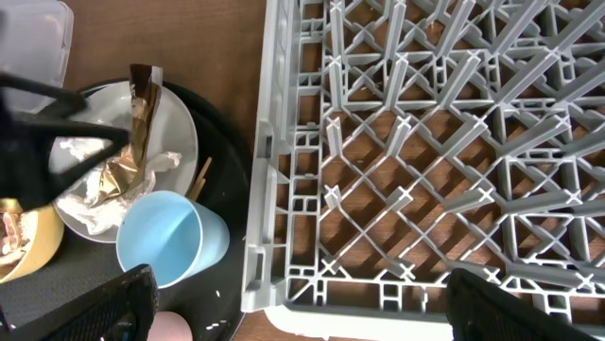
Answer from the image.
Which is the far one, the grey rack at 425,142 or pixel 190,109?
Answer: pixel 190,109
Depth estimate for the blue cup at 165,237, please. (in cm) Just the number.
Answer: 28.7
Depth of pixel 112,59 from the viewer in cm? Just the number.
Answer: 40.7
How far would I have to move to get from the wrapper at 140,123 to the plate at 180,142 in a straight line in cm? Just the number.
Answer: 4.8
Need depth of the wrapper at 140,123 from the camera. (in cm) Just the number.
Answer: 31.4
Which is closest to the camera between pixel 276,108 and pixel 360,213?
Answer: pixel 276,108
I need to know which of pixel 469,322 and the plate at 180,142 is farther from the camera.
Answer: plate at 180,142
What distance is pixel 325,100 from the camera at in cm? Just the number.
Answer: 33.1
